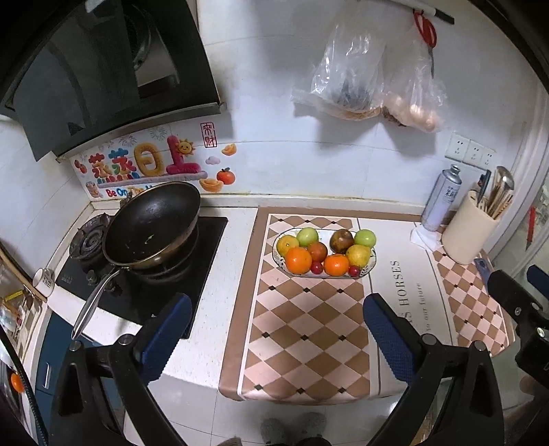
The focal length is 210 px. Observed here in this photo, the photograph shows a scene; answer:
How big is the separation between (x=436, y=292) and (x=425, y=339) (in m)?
0.544

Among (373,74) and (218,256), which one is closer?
(373,74)

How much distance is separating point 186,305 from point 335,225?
582 millimetres

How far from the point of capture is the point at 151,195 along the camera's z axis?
1.873ft

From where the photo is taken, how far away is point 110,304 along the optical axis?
0.443 meters

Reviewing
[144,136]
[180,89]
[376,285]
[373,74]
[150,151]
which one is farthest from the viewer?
[150,151]

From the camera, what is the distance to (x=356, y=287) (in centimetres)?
48.0

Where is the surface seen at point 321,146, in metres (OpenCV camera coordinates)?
(0.128, -0.238, 0.537)

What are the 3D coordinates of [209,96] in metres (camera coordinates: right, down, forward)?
(-0.146, -0.302, 0.379)

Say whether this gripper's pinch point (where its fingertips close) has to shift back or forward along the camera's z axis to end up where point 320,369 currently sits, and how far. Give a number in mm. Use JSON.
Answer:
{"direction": "forward", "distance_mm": 221}

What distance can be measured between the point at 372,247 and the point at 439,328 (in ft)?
0.954

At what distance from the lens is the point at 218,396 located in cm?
85.9

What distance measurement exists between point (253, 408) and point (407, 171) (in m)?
1.264

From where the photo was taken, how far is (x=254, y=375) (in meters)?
0.349

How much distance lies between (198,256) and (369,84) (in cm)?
59.9

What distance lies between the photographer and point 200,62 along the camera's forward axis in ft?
0.968

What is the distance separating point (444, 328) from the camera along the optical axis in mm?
361

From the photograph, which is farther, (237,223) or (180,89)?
(237,223)

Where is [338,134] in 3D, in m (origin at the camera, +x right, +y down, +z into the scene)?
(0.170, -0.264, 0.503)

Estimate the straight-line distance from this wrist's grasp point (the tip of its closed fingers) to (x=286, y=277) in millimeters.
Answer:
391

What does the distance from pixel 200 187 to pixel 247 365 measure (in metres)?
0.570

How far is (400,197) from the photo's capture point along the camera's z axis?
0.622 m

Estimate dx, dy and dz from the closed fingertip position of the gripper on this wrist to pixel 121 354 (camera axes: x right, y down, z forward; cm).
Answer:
(-6.0, 1.3, -7.5)

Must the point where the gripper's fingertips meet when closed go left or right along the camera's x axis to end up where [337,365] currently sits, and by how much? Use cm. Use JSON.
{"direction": "right", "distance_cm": 12.6}

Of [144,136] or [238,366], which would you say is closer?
[238,366]

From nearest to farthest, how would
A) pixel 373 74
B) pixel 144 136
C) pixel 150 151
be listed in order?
pixel 373 74 → pixel 144 136 → pixel 150 151

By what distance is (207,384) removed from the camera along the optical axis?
33.1 centimetres
